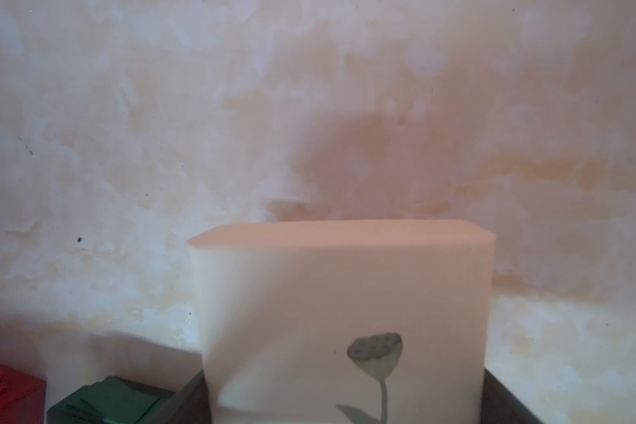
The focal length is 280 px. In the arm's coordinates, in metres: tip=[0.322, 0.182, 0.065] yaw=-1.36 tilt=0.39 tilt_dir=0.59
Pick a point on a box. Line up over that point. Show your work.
Box: pixel (94, 419)
Where the gripper would land: (341, 387)
Gap right in the picture ≈ -0.126 m
Gap up in the picture ≈ -0.044 m
Picture right, in the arm's axes = (cos(yaw), sin(yaw)) = (cos(-1.36), sin(-1.36)) = (0.209, -0.978)
Picture up, in the arm's axes = (-sin(yaw), cos(yaw)) = (0.978, 0.209)
Move = gap right × picture right + gap up × picture up = -0.126 × (0.209, -0.978) + (-0.044) × (0.978, 0.209) = (-0.069, 0.114) m
Target = tip + move = (0.322, 0.182) + (-0.069, 0.114) = (0.253, 0.296) m
Length of the move = √((-0.069)² + 0.114²) = 0.133 m
Already lined up (within 0.02 m)? 0.133 ≥ 0.02, so no
